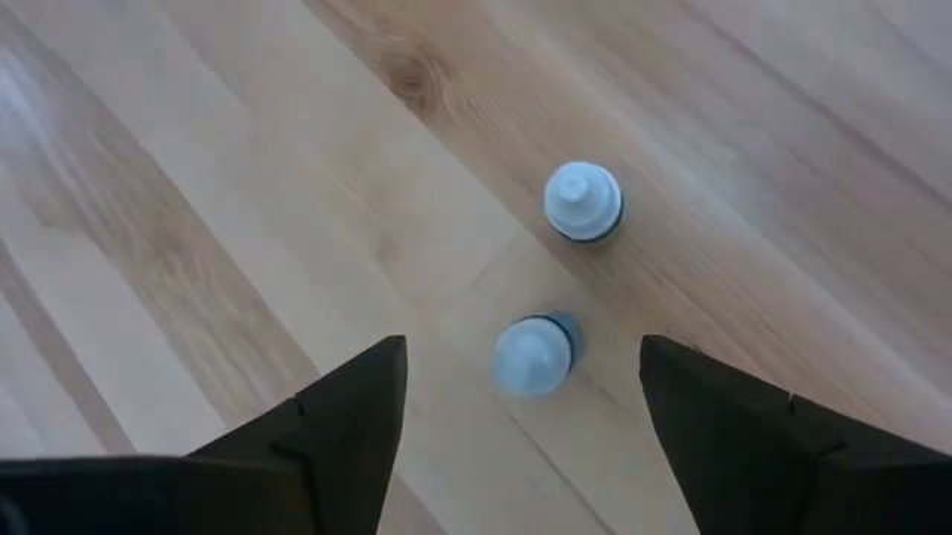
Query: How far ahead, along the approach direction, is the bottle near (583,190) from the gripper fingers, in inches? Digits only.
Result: 0.3
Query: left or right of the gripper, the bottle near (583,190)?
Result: right
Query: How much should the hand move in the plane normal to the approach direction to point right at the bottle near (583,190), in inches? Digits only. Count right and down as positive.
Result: [0.5, -1.4]
